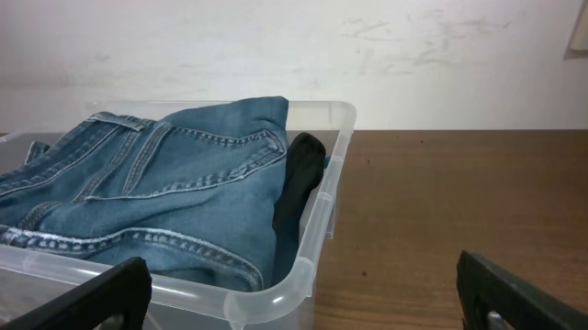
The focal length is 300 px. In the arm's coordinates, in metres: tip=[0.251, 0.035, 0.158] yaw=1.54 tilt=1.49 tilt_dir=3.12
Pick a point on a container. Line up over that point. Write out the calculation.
Container: at (190, 305)
Going straight down, the gripper lands: below the image
Gap right in the image ≈ -0.049 m
Gap up in the image ≈ 0.020 m
Image right, in the arm's axes = (cos(yaw), sin(yaw)) = (cos(1.54), sin(1.54)) = (0.031, 1.000)
Image up, in the arm's axes = (-sin(yaw), cos(yaw)) = (-1.000, 0.031)
Move = gap right · image right + gap up · image up = -0.049 · (0.031, 1.000) + 0.020 · (-1.000, 0.031) = (-0.022, -0.048) m
Goal = tip + move = (0.251, 0.035) + (-0.022, -0.048) = (0.229, -0.013) m
Length of the move = √((-0.022)² + (-0.048)²) = 0.053 m
Lined up before moving (within 0.02 m)? 0.053 ≥ 0.02, so no
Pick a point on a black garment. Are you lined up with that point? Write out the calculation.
Black garment: at (307, 152)
Going straight down, the gripper lands: below the image
Gap right in the image ≈ 0.010 m
Gap up in the image ≈ 0.188 m
Image right, in the arm's axes = (cos(yaw), sin(yaw)) = (cos(1.54), sin(1.54)) = (0.031, 1.000)
Image up, in the arm's axes = (-sin(yaw), cos(yaw)) = (-1.000, 0.031)
Move = gap right · image right + gap up · image up = 0.010 · (0.031, 1.000) + 0.188 · (-1.000, 0.031) = (-0.188, 0.016) m
Goal = tip + move = (0.251, 0.035) + (-0.188, 0.016) = (0.063, 0.051) m
Length of the move = √((-0.188)² + 0.016²) = 0.189 m
Lined up (within 0.02 m)? 0.189 ≥ 0.02, so no
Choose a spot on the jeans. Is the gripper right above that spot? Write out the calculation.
Jeans: at (153, 191)
Going straight down, the gripper lands: below the image
Gap right in the image ≈ -0.113 m
Gap up in the image ≈ 0.128 m
Image right, in the arm's axes = (cos(yaw), sin(yaw)) = (cos(1.54), sin(1.54)) = (0.031, 1.000)
Image up, in the arm's axes = (-sin(yaw), cos(yaw)) = (-1.000, 0.031)
Move = gap right · image right + gap up · image up = -0.113 · (0.031, 1.000) + 0.128 · (-1.000, 0.031) = (-0.132, -0.109) m
Goal = tip + move = (0.251, 0.035) + (-0.132, -0.109) = (0.119, -0.074) m
Length of the move = √((-0.132)² + (-0.109)²) = 0.171 m
Lined up (within 0.02 m)? 0.171 ≥ 0.02, so no
